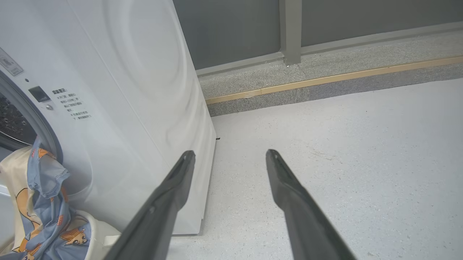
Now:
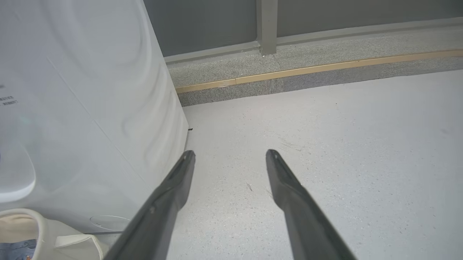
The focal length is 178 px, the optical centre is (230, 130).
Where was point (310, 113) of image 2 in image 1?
[339, 122]
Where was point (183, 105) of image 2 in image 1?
[211, 116]
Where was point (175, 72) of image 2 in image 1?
[202, 84]
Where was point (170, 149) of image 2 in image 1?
[202, 157]
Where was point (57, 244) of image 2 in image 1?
[105, 243]
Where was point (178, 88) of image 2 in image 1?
[206, 100]
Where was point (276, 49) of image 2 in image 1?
[300, 58]
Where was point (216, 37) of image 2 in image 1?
[241, 50]
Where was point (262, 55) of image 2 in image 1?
[287, 65]
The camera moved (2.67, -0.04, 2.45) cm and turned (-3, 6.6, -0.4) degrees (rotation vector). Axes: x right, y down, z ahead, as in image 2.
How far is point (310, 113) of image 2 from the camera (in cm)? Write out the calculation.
In image 1: (339, 122)
Lens distortion: small
With the camera's turn undone = (339, 122) rotated by (3, -6.6, 0.4) degrees = (313, 114)
Shift in x = 313 - 310 = 3 px, too small to triangulate
Depth by eye ~ 77.0 cm
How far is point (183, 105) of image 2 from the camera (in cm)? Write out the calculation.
In image 1: (211, 116)
Lens distortion: small
With the camera's turn undone = (211, 116) rotated by (3, -6.6, 0.4) degrees = (190, 106)
Shift in x = 190 - 183 = 7 px, too small to triangulate
Depth by eye ~ 94.4 cm
